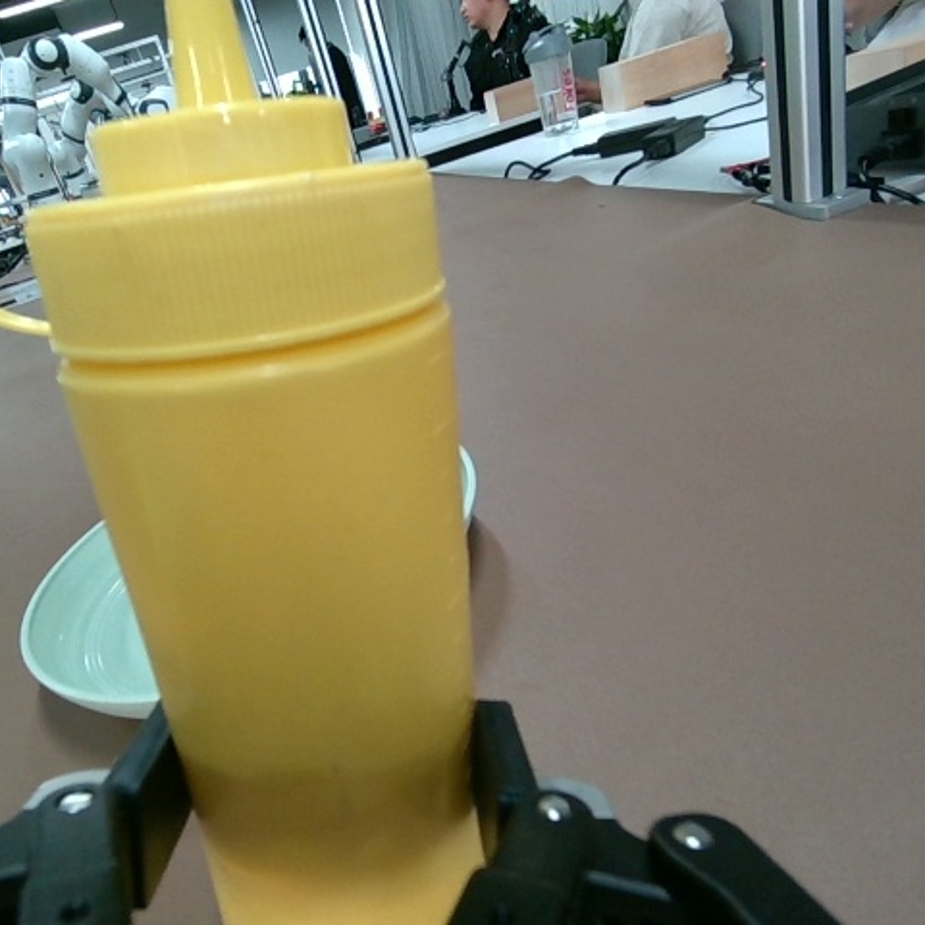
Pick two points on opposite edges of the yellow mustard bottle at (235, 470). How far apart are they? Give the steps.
True span ~ 5.4 cm
Endpoints: (97, 490), (458, 440)
Apparent span = sqrt((458 - 97)**2 + (490 - 440)**2) = 364 px
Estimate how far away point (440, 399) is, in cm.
11.0
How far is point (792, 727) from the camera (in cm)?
19.5
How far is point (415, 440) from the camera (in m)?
0.107
